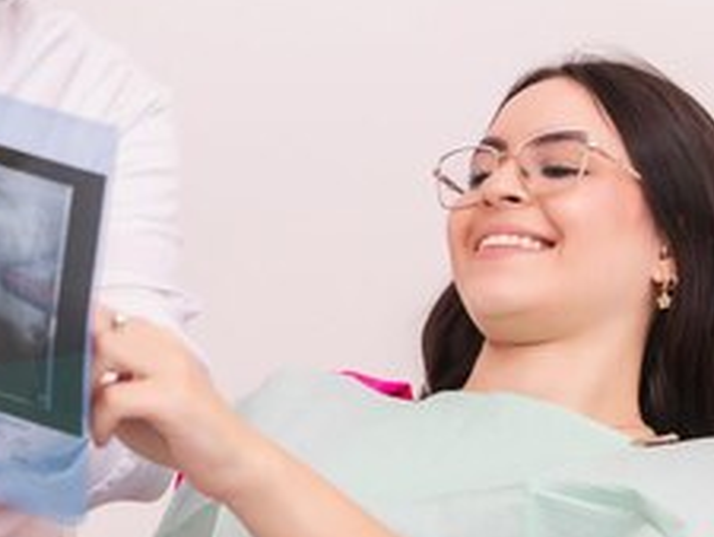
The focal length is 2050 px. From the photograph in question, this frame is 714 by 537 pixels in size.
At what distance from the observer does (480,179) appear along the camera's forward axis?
1597mm

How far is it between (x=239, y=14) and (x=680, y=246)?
1046 millimetres

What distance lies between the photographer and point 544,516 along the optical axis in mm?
1401

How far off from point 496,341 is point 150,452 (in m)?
0.47

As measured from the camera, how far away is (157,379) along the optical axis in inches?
44.5

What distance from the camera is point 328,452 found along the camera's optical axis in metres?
1.51

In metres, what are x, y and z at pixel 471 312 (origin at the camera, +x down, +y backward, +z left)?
(0.03, -1.57, -0.09)

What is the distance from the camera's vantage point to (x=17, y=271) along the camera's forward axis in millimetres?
1134

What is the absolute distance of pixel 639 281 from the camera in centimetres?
157

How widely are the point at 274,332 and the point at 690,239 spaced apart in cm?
106

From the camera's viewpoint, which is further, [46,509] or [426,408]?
[426,408]

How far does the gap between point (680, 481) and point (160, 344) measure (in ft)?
1.36

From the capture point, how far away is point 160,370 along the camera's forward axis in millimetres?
1136

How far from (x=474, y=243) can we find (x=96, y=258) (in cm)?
50

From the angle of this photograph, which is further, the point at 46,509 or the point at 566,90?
the point at 566,90

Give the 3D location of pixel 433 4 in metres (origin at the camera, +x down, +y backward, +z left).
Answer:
(-0.30, -2.35, -0.09)

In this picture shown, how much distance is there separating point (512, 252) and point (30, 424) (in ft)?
1.67

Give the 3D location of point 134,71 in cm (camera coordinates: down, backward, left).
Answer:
(-17, -176, 19)

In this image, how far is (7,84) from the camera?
1.69m

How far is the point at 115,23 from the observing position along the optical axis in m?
2.61
